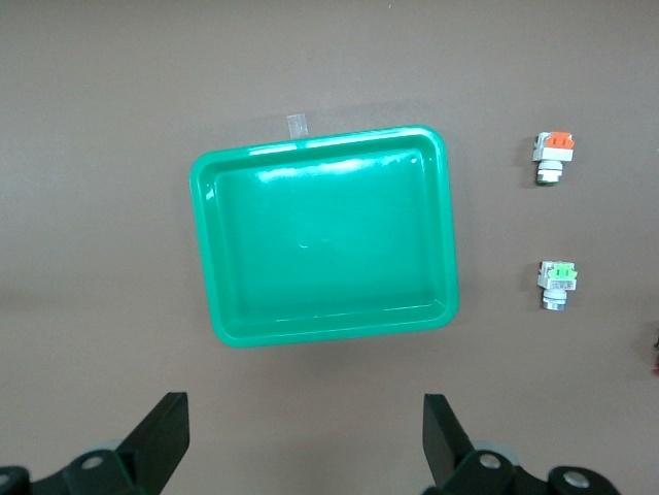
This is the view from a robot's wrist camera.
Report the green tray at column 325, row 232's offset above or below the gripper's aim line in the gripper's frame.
5.5 centimeters up
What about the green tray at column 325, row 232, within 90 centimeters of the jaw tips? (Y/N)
Y
